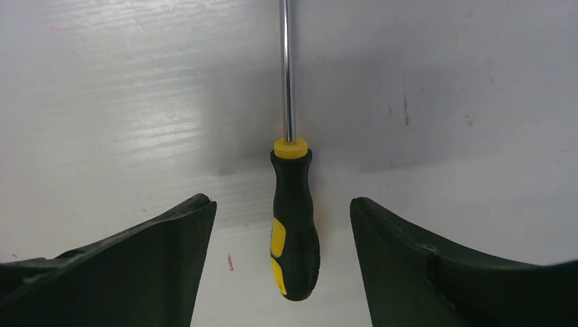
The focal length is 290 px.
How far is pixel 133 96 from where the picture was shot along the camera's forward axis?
0.470 feet

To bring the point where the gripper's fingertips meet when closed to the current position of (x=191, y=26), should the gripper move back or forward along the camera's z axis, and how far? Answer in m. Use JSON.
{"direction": "back", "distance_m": 0.021}

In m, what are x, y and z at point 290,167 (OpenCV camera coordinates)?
(0.002, 0.002, 0.148)

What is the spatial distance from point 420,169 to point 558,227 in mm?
119

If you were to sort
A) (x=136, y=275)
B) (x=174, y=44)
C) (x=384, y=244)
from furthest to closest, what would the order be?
(x=174, y=44)
(x=384, y=244)
(x=136, y=275)

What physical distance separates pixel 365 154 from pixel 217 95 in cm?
8.6

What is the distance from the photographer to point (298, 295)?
0.174m

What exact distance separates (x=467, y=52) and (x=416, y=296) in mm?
121

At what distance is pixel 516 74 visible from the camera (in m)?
0.145

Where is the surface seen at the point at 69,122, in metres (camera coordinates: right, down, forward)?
(-0.111, -0.020, 0.149)

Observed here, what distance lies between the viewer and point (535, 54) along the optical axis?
141 millimetres

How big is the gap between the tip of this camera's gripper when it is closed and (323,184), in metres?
0.035

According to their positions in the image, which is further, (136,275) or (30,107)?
(30,107)

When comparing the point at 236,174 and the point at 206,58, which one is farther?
the point at 236,174

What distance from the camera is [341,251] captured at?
20.3 cm

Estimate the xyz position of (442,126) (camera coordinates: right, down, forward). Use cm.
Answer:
(8.4, -1.9, 15.8)

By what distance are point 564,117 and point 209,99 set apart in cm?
19.0

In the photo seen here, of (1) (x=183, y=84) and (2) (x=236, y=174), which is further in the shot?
(2) (x=236, y=174)

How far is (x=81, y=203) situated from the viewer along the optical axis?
0.175 m

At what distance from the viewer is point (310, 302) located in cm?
23.1

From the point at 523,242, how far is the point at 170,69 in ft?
0.835

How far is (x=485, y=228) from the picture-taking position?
198mm

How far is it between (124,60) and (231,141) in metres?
0.062

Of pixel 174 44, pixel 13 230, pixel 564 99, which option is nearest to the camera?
pixel 174 44

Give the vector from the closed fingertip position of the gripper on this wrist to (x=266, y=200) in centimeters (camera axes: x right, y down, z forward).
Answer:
(-1.0, 0.5, 2.9)

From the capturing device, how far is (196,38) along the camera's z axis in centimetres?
13.1

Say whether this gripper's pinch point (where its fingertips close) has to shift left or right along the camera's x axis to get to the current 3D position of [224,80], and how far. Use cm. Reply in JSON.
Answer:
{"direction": "left", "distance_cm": 2.7}
